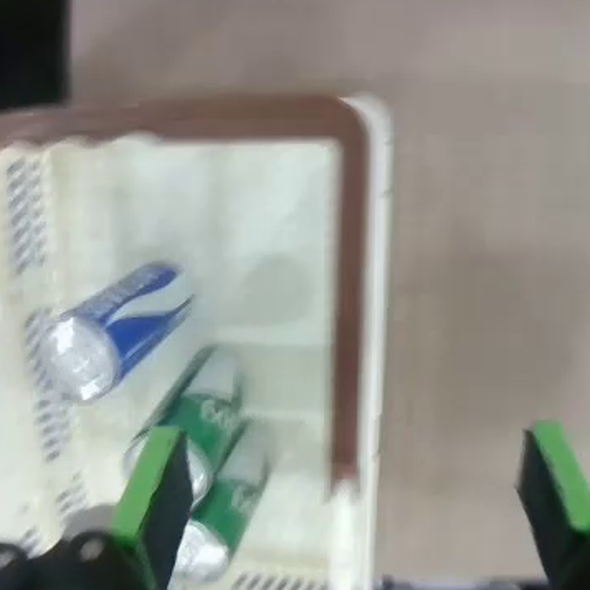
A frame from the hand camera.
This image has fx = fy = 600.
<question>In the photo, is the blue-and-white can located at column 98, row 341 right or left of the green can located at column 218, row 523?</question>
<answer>left</answer>
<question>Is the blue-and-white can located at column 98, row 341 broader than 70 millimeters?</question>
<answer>no</answer>
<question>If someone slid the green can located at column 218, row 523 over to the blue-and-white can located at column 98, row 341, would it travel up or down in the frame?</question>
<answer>up</answer>
